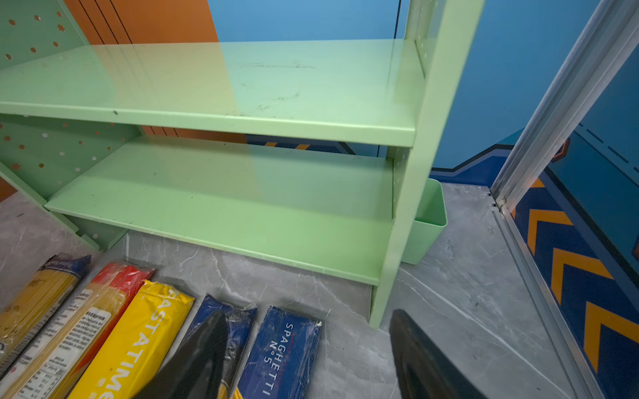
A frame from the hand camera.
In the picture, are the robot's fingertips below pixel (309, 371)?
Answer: No.
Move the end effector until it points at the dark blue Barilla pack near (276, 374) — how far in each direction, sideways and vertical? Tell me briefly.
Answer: 3.7 cm left and 18.9 cm down, then it's aligned.
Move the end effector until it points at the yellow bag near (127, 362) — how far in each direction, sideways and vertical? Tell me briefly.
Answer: 22.1 cm left and 20.6 cm down, then it's aligned.
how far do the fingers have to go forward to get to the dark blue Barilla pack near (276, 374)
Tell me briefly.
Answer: 7.4 cm.
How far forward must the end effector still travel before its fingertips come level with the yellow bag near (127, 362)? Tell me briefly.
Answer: That'd be 9.7 cm.
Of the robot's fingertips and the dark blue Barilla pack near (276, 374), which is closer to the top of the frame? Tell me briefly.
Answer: The robot's fingertips are closer to the top edge than the dark blue Barilla pack near (276, 374).
